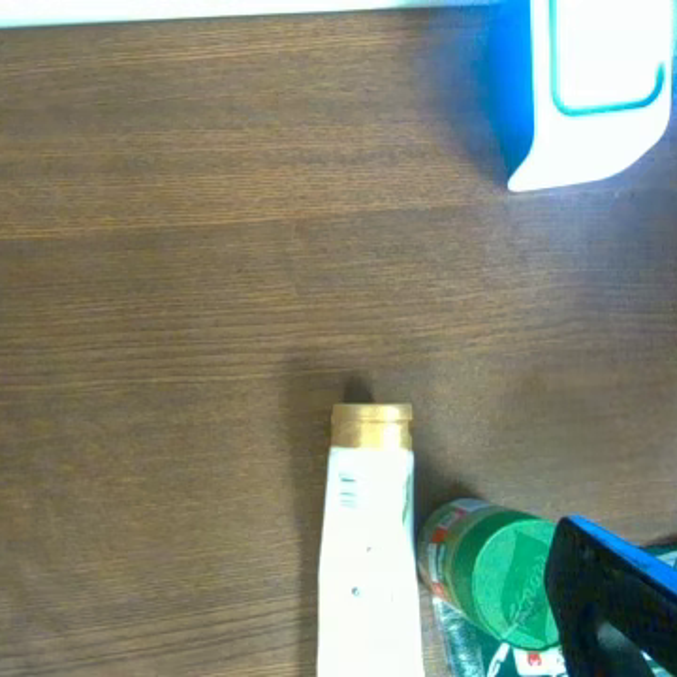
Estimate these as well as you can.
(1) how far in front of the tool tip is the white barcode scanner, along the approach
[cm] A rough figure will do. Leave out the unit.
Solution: 33
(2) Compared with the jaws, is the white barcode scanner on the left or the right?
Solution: right
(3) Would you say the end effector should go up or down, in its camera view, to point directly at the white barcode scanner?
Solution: up
